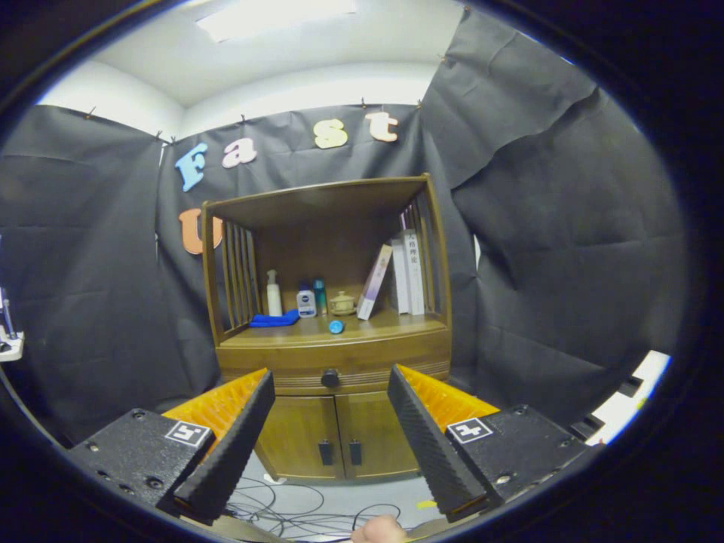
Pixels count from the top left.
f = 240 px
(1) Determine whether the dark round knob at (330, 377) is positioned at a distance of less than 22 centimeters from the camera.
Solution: Nope
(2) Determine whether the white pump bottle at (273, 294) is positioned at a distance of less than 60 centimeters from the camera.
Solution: Nope
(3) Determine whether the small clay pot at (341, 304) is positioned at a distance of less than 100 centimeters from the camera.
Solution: Yep
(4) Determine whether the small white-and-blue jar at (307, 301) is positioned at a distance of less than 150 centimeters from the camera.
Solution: Yep
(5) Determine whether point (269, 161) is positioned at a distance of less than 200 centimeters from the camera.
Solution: Yep
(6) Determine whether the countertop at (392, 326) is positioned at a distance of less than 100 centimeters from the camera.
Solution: Yep
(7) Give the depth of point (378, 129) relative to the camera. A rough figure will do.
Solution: 127 centimeters
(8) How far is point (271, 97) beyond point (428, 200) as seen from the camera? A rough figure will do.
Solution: 77 centimeters
